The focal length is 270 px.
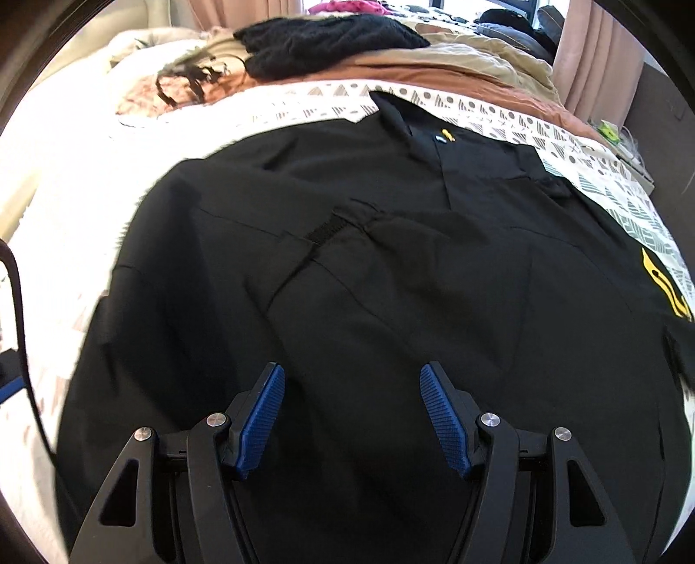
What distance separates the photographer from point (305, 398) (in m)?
0.12

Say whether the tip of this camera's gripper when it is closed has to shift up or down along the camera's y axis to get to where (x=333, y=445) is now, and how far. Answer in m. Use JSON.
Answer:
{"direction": "down", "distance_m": 0.033}

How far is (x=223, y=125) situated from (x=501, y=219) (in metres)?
0.40

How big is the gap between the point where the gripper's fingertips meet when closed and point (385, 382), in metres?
0.02

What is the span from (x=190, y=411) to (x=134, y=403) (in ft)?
0.10

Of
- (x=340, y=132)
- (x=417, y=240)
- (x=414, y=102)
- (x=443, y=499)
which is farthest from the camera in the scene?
(x=414, y=102)

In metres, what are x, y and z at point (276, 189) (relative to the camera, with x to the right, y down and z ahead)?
(-0.054, -0.080, 0.181)

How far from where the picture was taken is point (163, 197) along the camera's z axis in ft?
0.52

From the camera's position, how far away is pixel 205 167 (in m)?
0.19

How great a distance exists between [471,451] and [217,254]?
0.547ft

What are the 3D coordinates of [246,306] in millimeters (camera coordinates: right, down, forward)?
(-58, 4, 144)

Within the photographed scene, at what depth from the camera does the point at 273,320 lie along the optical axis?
0.459ft

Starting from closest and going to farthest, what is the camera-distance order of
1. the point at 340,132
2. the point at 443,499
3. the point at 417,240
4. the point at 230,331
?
the point at 443,499 → the point at 230,331 → the point at 417,240 → the point at 340,132

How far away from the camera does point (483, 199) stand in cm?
19.5

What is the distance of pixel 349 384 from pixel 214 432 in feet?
0.24

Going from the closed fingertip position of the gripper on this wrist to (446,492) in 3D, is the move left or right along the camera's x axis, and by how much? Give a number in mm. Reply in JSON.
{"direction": "right", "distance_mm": 45}

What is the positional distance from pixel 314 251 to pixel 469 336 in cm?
10.5

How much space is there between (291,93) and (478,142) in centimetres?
31.2

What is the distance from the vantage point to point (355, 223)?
17.3cm

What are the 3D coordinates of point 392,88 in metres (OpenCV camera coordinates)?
(0.075, -0.373, 0.365)

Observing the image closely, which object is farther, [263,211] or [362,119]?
[362,119]

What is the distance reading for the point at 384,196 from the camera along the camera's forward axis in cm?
18.9

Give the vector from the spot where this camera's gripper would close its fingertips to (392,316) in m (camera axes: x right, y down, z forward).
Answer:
(0.022, -0.026, 0.018)

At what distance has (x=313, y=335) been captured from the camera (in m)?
0.14

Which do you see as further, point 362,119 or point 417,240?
point 362,119

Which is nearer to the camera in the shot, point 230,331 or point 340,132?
point 230,331

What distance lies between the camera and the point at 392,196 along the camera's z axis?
0.19 m
